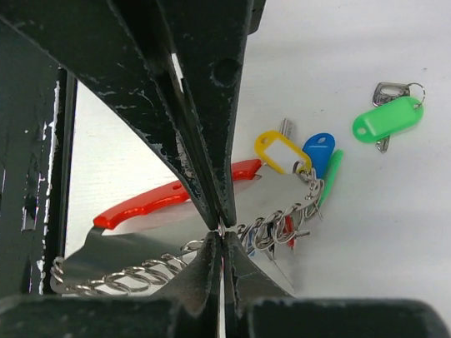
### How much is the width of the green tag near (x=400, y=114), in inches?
0.8in.

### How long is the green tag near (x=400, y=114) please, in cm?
4.9cm.

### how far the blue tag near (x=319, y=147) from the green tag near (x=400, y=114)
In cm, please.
6.1cm.

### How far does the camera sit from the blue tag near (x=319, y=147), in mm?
219mm.

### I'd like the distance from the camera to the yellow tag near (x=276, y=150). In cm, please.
21.8cm.

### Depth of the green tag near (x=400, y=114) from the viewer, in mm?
221mm.

